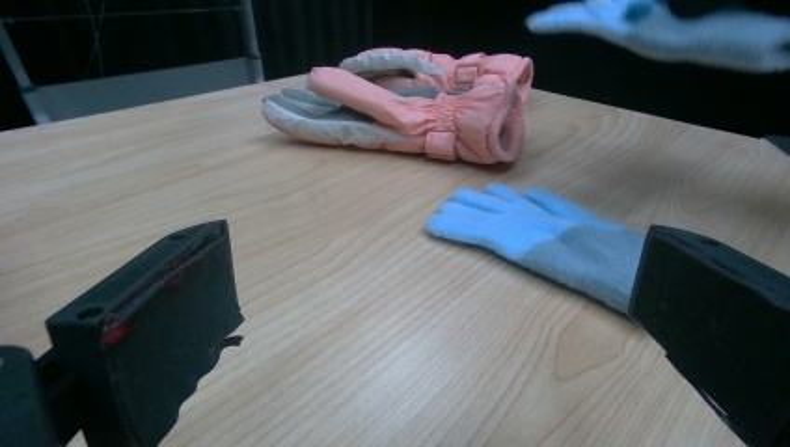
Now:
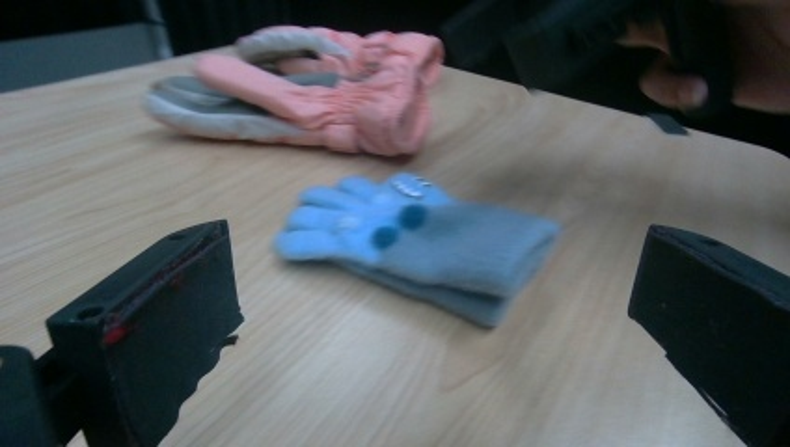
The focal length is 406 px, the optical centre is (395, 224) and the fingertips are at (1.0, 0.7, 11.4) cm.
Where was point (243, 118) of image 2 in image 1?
[349, 124]
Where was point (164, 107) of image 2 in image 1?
[280, 112]
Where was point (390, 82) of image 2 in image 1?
[489, 94]
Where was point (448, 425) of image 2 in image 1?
[565, 414]
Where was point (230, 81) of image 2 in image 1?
[340, 89]
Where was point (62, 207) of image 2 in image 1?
[193, 193]
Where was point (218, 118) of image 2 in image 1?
[327, 123]
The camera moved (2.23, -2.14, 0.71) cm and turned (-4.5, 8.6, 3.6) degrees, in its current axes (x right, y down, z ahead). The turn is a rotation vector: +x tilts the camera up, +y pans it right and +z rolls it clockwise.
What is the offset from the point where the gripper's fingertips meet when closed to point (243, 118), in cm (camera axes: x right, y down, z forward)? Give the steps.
Match in image 1: (349, 124)
Lens distortion: small
Corrected for the turn = (349, 124) rotated by (4.5, -8.6, -3.6) degrees = (276, 91)
Parallax in x = 276 − 243 = 33 px
Pixels from centre = 276 − 395 = -119 px
Depth = (focal length × move right − pixels from centre × move ahead) / parallax = (406 × 2.23 − (-119) × 0.71) / 33 = (905.38 − (-84.49)) / 33 = 989.87 / 33 = 30.0 cm
Right of the camera = (x − centre x) × depth / focal length = (243 − 395) × 30.0 / 406 = -11.2 cm
Down from the camera = (y − centre y) × depth / focal length = (118 − 224) × 30.0 / 406 = -7.8 cm
From the fingertips = (right, down, depth) − fingertips = (-11.2, -7.8, 30.0) − (1.0, 0.7, 11.4) = (-12.2, -8.5, 18.6) cm
If I closed now, would that point be between the fingertips? no
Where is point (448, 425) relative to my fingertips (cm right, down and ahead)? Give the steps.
Match in image 1: (565, 414)
Lens distortion: small
Corrected for the turn = (565, 414) rotated by (4.5, -8.6, -3.6) degrees = (503, 360)
Parallax in y = 360 − 425 = -65 px
Pixels from centre = 360 − 224 = 136 px
Depth = (focal length × move down − pixels from centre × move ahead) / parallax = (406 × (-2.14) − 136 × 0.71) / (-65) = (-868.84 − 96.56) / (-65) = -965.4 / (-65) = 14.9 cm
Right of the camera = (x − centre x) × depth / focal length = (448 − 395) × 14.9 / 406 = 1.9 cm
Down from the camera = (y − centre y) × depth / focal length = (425 − 224) × 14.9 / 406 = 7.4 cm
From the fingertips = (right, down, depth) − fingertips = (1.9, 7.4, 14.9) − (1.0, 0.7, 11.4) = (0.9, 6.7, 3.5) cm
If I closed now, would that point be between the fingertips? no
